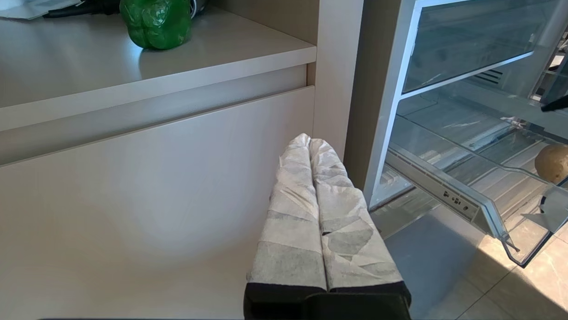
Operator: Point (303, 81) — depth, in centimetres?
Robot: 39.4 centimetres
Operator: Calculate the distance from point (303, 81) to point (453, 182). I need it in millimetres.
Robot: 313 millimetres
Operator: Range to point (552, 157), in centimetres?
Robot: 56.8 centimetres
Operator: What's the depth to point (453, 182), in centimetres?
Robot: 50.5 centimetres
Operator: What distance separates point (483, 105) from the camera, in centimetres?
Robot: 80.9 centimetres
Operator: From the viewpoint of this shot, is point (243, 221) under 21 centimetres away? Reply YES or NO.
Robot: NO
